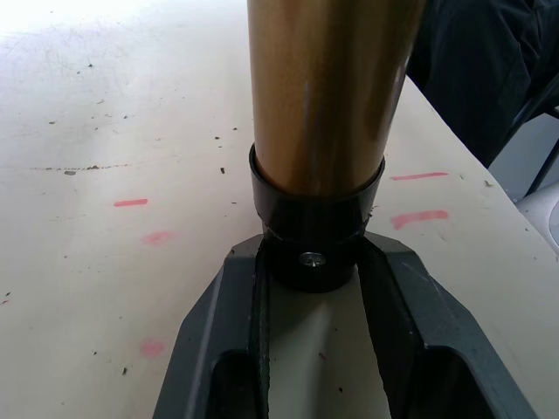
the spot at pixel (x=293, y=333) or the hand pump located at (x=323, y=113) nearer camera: hand pump located at (x=323, y=113)
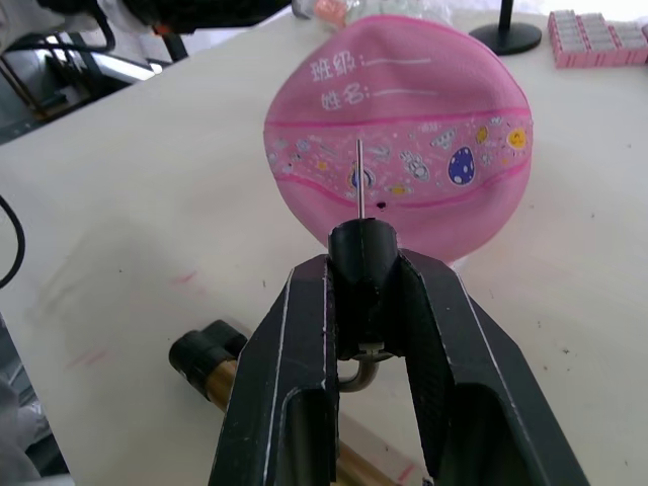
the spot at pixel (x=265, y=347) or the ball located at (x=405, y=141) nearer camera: spot at pixel (x=265, y=347)
